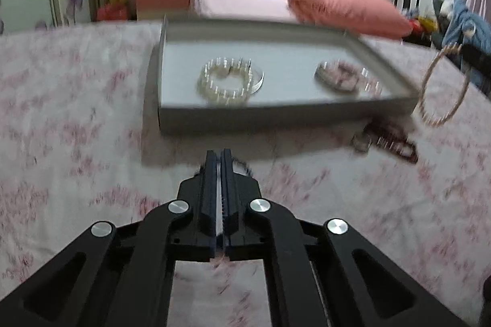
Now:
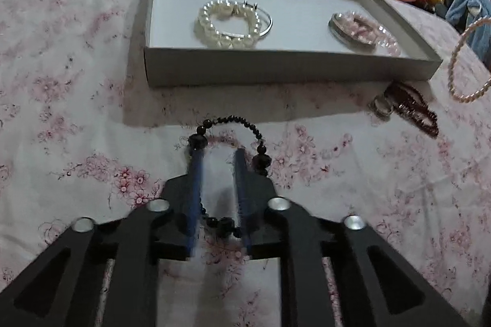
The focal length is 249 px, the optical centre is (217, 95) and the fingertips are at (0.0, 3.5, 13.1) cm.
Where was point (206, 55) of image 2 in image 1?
[206, 110]
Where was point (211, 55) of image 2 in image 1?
[211, 110]
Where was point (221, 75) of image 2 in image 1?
[219, 125]
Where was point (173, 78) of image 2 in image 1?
[180, 129]
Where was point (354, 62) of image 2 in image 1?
[336, 108]
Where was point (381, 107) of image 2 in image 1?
[360, 143]
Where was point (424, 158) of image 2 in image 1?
[402, 183]
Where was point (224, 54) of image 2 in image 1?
[221, 109]
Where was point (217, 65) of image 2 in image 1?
[216, 118]
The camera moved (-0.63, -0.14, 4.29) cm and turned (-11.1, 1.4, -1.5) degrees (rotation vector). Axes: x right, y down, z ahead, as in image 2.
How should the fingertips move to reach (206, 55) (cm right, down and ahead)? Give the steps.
Match in image 1: (206, 110)
Lens distortion: small
With the camera's turn undone = (206, 110) rotated by (11.1, -1.4, 1.5) degrees = (200, 61)
Shift in x = 200 - 206 = -6 px, too small to triangulate
Depth ≈ 15.3 cm
Right of the camera = (x - centre x) × depth / focal length = (206 - 217) × 15.3 / 249 = -0.7 cm
Down from the camera = (y - centre y) × depth / focal length = (55 - 95) × 15.3 / 249 = -2.5 cm
From the fingertips = (right, down, depth) - fingertips = (-0.7, -2.5, 15.3) - (0.0, 3.5, 13.1) = (-0.7, -6.0, 2.2) cm
Between the fingers? no
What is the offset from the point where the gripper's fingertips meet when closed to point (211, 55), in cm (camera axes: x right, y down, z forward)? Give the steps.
Match in image 1: (211, 110)
Lens distortion: small
With the camera's turn undone = (211, 110) rotated by (11.1, -1.4, 1.5) degrees = (205, 61)
Shift in x = 205 - 211 = -6 px, too small to triangulate
Depth ≈ 15.4 cm
Right of the camera = (x - centre x) × depth / focal length = (211 - 217) × 15.4 / 249 = -0.4 cm
Down from the camera = (y - centre y) × depth / focal length = (55 - 95) × 15.4 / 249 = -2.5 cm
From the fingertips = (right, down, depth) - fingertips = (-0.4, -2.5, 15.4) - (0.0, 3.5, 13.1) = (-0.4, -6.0, 2.3) cm
Between the fingers? no
